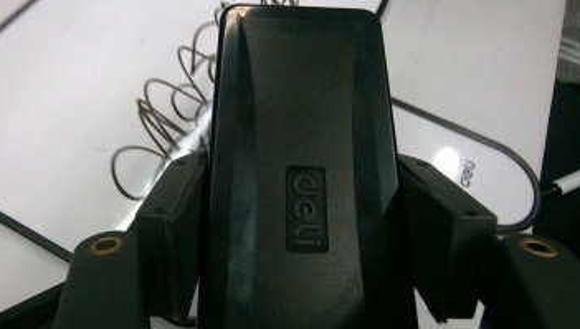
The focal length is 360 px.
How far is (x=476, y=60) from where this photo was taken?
0.189 metres

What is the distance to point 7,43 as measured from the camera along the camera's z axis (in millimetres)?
161

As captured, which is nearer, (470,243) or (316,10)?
(470,243)

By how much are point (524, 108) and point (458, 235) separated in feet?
0.477

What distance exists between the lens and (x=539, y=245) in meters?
0.066

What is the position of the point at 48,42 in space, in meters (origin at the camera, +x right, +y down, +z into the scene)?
(-0.116, -0.059, 0.163)

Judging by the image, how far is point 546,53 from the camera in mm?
196

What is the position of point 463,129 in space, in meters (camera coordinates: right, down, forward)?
(0.077, -0.016, 0.164)

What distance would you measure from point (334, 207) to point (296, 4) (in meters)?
0.144

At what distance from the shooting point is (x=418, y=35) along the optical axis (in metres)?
0.192

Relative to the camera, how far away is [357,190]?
81 millimetres

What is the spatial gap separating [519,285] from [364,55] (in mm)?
61

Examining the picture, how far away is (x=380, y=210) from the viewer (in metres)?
0.081

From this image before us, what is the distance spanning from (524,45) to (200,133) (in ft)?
0.578

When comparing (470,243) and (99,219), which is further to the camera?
(99,219)

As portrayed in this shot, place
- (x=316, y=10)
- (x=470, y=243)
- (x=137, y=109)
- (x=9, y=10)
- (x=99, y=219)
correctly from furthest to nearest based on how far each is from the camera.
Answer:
1. (x=9, y=10)
2. (x=137, y=109)
3. (x=99, y=219)
4. (x=316, y=10)
5. (x=470, y=243)

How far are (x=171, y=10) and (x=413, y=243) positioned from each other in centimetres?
16.4

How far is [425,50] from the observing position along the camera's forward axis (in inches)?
7.40

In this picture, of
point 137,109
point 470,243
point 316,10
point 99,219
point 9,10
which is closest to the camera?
point 470,243

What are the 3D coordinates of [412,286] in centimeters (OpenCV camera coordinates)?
(2.5, 2.5, 7.7)

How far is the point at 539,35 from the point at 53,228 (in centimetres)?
25.3

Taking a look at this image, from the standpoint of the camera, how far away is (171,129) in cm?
14.9

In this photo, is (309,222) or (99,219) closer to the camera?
(309,222)
